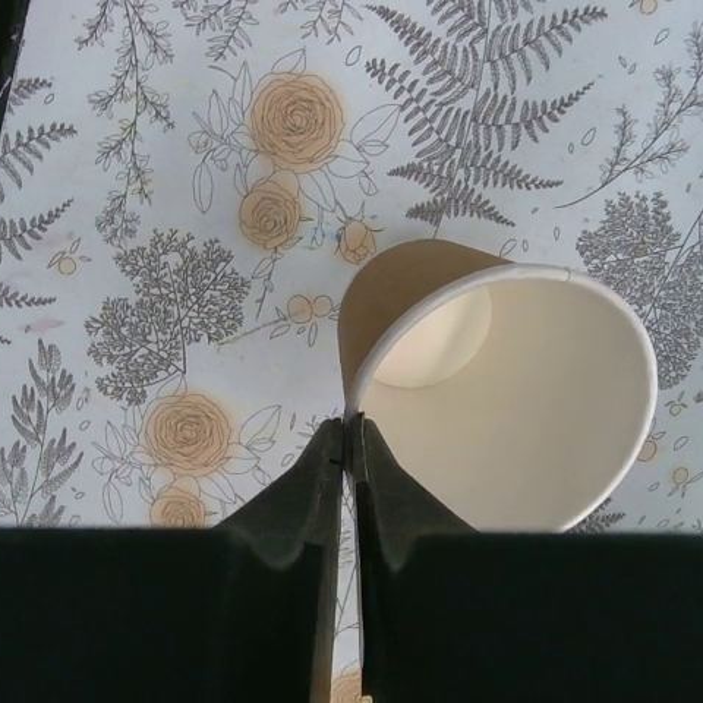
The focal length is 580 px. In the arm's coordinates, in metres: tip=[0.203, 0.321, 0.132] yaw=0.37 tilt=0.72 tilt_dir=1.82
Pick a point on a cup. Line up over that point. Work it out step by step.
Cup: pixel (501, 374)
Going straight down, the gripper lands at: (327, 359)
Error right in the picture ≈ 0.060 m
Error up in the picture ≈ 0.003 m
Picture right, in the arm's axes = (cos(yaw), sin(yaw)) = (cos(0.37), sin(0.37)) = (0.932, 0.362)
Picture up, in the arm's axes = (-sin(yaw), cos(yaw)) = (-0.362, 0.932)
Move = error right · picture right + error up · picture up = 0.060 · (0.932, 0.362) + 0.003 · (-0.362, 0.932) = (0.055, 0.025) m
Goal = tip + move = (0.203, 0.321) + (0.055, 0.025) = (0.258, 0.346) m
Length of the move = √(0.055² + 0.025²) = 0.060 m
Lined up before moving (within 0.02 m)? 0.060 ≥ 0.02, so no
